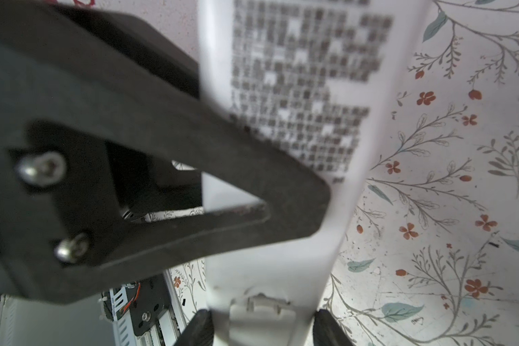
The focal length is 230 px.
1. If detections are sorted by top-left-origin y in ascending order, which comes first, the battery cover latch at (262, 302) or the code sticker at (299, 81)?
the code sticker
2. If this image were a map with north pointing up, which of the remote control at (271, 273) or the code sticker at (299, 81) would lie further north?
the code sticker
